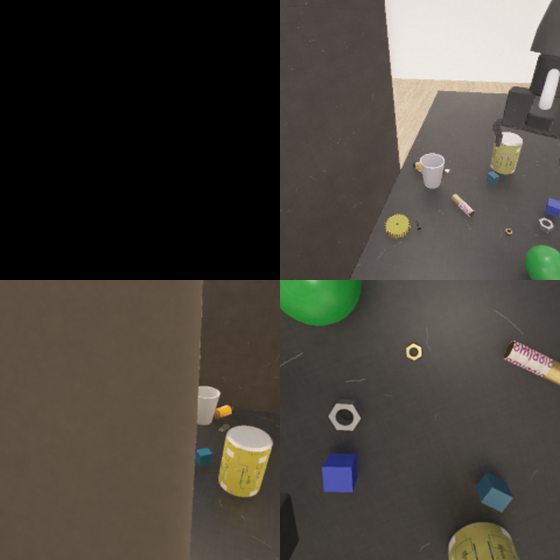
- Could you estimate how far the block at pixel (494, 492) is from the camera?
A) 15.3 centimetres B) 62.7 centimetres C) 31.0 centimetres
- C
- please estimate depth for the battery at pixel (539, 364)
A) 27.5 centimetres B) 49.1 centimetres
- A
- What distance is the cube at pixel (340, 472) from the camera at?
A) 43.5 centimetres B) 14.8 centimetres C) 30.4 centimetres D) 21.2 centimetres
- C
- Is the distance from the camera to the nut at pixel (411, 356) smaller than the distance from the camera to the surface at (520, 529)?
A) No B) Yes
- B
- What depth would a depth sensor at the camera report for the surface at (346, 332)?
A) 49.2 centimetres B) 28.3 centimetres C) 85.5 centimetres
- B
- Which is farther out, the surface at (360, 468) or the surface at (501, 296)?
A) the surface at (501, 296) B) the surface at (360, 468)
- B
